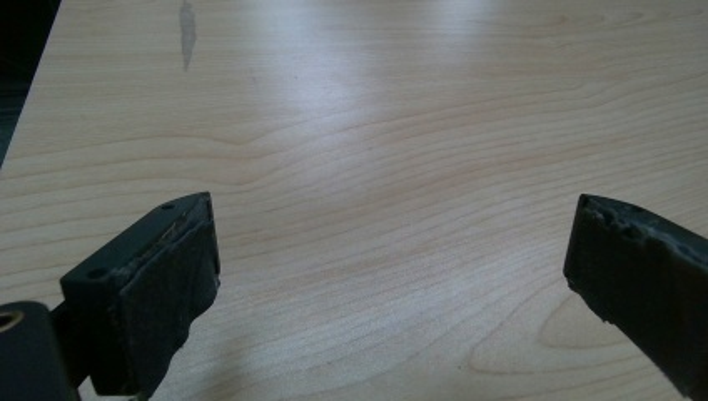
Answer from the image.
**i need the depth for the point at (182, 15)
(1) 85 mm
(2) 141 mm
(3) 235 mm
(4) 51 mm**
3

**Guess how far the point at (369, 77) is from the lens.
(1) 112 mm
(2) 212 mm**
2

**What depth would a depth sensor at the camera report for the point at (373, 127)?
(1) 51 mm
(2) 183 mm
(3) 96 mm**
2

